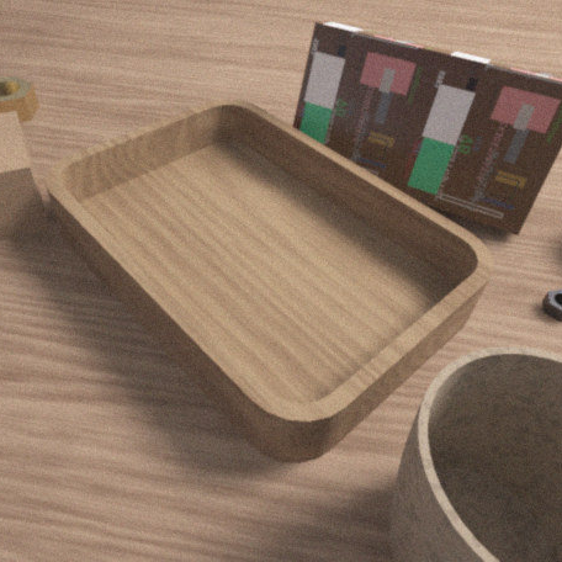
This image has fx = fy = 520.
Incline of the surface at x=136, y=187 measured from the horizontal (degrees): 0
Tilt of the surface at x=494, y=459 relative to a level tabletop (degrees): 81
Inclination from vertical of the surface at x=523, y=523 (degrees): 90
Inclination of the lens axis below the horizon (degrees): 47
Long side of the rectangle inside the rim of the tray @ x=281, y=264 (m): 0.207
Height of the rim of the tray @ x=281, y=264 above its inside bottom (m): 0.030
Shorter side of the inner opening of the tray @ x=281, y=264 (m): 0.141
